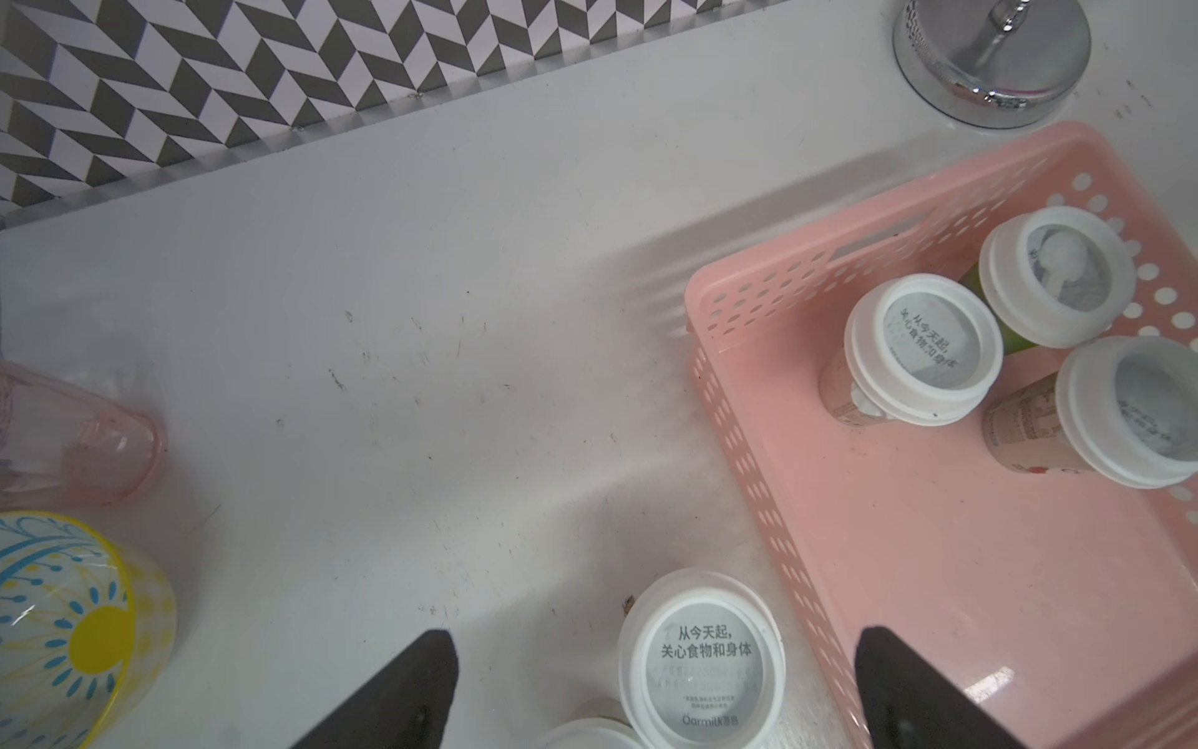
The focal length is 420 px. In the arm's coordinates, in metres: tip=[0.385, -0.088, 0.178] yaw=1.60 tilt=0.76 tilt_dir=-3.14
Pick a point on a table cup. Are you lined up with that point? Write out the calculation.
Table cup: pixel (704, 661)
Spot straight below the gripper: (620, 568)
Offset right in the picture: about 0.034 m
Offset up in the picture: about -0.029 m
Picture right, in the arm's axes = (cos(yaw), sin(yaw)) = (cos(1.60), sin(1.60)) = (-0.029, 1.000)
Picture up, in the arm's axes = (-sin(yaw), cos(yaw)) = (-1.000, -0.029)
Move = offset right * picture right + offset up * picture up = 0.034 * (-0.029, 1.000) + (-0.029) * (-1.000, -0.029) = (0.028, 0.035) m
Goal = tip + move = (0.385, -0.088) + (0.028, 0.035) = (0.413, -0.053) m
Distance to move = sqrt(0.028^2 + 0.035^2) = 0.045 m
Lined up (within 0.02 m)? 0.045 >= 0.02, so no
